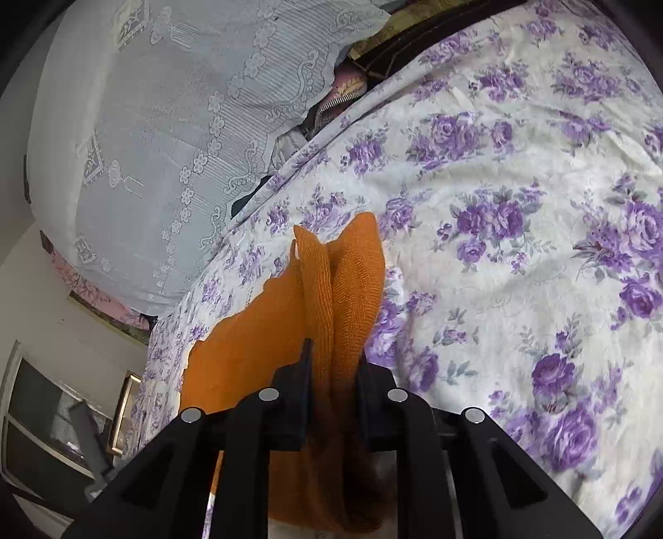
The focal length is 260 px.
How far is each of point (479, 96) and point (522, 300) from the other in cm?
18.0

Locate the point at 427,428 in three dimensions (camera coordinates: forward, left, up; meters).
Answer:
(0.061, -0.027, -0.042)

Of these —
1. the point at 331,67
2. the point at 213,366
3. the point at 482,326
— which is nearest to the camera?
the point at 482,326

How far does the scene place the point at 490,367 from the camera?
81 millimetres

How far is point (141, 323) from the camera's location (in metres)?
1.282

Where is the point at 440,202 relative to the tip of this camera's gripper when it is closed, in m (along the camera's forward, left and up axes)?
(0.018, -0.068, 0.088)

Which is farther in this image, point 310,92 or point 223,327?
point 310,92

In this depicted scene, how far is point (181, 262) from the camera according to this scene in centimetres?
75.0

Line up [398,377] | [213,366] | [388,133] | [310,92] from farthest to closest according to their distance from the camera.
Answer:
[310,92] → [213,366] → [388,133] → [398,377]

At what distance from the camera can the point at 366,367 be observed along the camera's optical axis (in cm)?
9.7

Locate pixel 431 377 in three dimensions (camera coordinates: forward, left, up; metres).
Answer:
(0.098, -0.042, -0.041)

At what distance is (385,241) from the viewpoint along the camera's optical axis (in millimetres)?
174

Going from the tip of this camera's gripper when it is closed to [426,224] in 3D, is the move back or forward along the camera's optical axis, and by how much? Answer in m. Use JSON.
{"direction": "forward", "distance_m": 0.021}

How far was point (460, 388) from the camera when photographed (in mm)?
85

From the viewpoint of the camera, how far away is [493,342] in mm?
85

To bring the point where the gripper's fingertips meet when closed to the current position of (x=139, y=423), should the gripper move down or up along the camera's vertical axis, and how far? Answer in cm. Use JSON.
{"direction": "down", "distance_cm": 45.4}

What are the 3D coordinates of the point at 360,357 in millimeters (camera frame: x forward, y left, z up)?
(104, -11, -32)

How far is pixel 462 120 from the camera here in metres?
0.151

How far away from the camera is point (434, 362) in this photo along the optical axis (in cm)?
10.1

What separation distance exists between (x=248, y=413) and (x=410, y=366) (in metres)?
0.075

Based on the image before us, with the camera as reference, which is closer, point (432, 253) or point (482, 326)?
point (482, 326)

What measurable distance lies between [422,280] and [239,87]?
483 mm

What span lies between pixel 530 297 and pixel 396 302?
0.247ft

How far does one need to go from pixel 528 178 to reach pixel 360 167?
17.2 centimetres

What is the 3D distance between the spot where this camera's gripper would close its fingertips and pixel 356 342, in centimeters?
2.6

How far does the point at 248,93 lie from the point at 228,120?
83 mm

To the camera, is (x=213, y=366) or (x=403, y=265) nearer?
(x=403, y=265)
